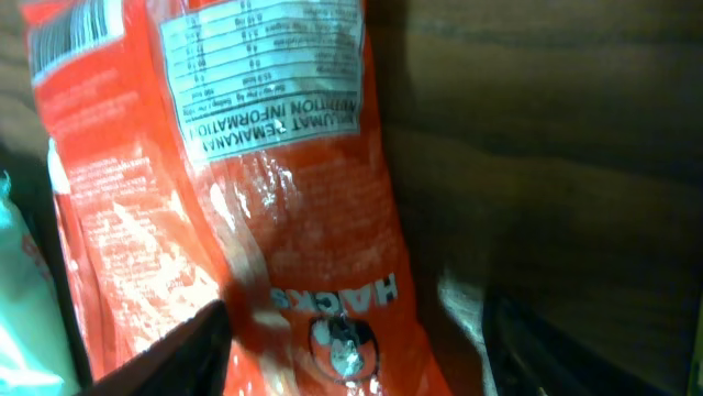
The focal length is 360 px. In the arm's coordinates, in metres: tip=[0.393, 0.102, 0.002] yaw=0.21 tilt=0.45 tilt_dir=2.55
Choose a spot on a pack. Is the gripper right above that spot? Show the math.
Pack: at (209, 106)
Where the gripper would land: (347, 327)
Gap right in the image: about -0.024 m
Gap up in the image: about 0.055 m
Image right, in the arm's axes = (cos(yaw), sin(yaw)) = (cos(0.21), sin(0.21)) = (0.978, 0.208)
Image up, in the arm's axes = (-sin(yaw), cos(yaw)) = (-0.208, 0.978)
Move = gap right * image right + gap up * image up = -0.024 * (0.978, 0.208) + 0.055 * (-0.208, 0.978) = (-0.035, 0.049) m
New position = tip + move = (0.393, 0.102) + (-0.035, 0.049) = (0.358, 0.151) m
Length of the move = sqrt((-0.035)^2 + 0.049^2) = 0.060 m
Lined up (within 0.02 m)? 0.060 >= 0.02, so no
